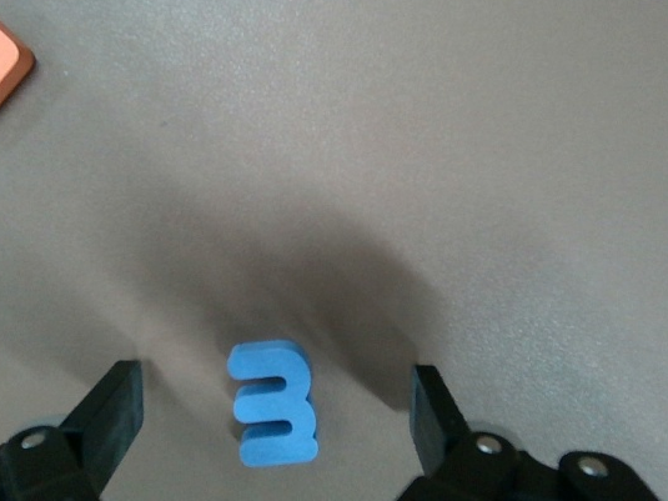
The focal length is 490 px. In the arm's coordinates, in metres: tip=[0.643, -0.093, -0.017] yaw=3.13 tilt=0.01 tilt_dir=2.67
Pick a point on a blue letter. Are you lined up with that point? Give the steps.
Blue letter: at (275, 405)
Going straight down, the gripper lands at: (276, 389)
Gap right in the image ≈ 0.001 m
Gap up in the image ≈ 0.005 m (as if seen from straight overhead; perspective puts the point's pixel below the landing spot)
Image right, in the arm's axes = (cos(yaw), sin(yaw)) = (cos(3.13), sin(3.13)) = (-1.000, 0.012)
Image up, in the arm's axes = (-sin(yaw), cos(yaw)) = (-0.012, -1.000)
Move = gap right · image right + gap up · image up = 0.001 · (-1.000, 0.012) + 0.005 · (-0.012, -1.000) = (-0.001, -0.005) m
New position = tip + move = (0.643, -0.093) + (-0.001, -0.005) = (0.642, -0.098) m
Distance to move = √((-0.001)² + (-0.005)²) = 0.005 m
Lined up (within 0.02 m)? 0.005 < 0.02, so yes
